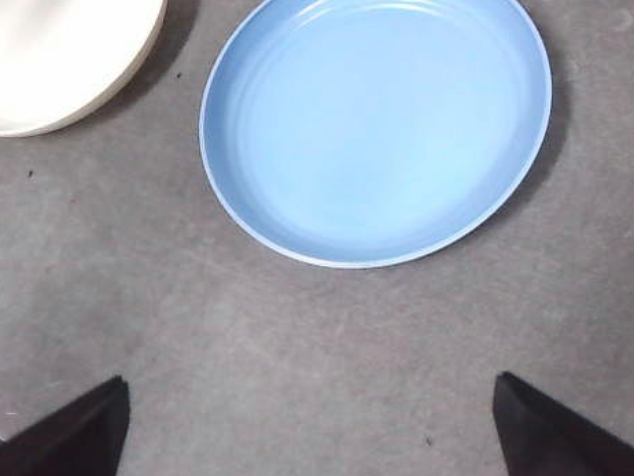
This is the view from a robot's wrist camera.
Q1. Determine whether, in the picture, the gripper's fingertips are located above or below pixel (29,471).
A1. In the picture, the gripper's fingertips are above pixel (29,471).

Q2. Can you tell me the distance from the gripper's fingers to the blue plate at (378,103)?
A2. I'd put it at 27.6 cm.

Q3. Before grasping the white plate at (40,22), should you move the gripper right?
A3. No

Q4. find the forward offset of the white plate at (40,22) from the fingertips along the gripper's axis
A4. Still 38.6 cm.

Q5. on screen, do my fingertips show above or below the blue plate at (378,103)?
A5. In the image, the fingertips are below the blue plate at (378,103).

